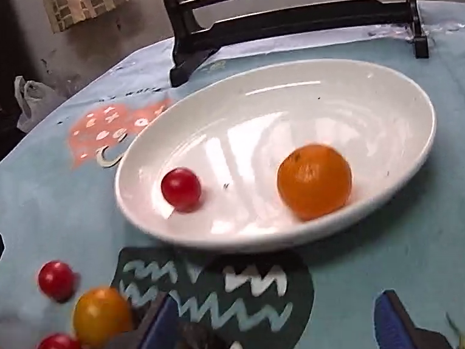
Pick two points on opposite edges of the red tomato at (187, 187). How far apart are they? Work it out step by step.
True span ~ 2.9 cm
Endpoints: (167, 202), (199, 179)
Apparent span = sqrt((199 - 167)**2 + (202 - 179)**2) = 39 px
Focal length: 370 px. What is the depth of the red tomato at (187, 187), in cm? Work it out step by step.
Depth = focal length * true span / apparent span = 370 * 2.9 / 39 = 27.5 cm
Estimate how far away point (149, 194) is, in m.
0.286
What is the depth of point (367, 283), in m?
0.198
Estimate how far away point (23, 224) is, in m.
0.325
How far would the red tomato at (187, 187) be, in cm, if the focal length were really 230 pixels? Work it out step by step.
Depth = focal length * true span / apparent span = 230 * 2.9 / 39 = 17.1 cm
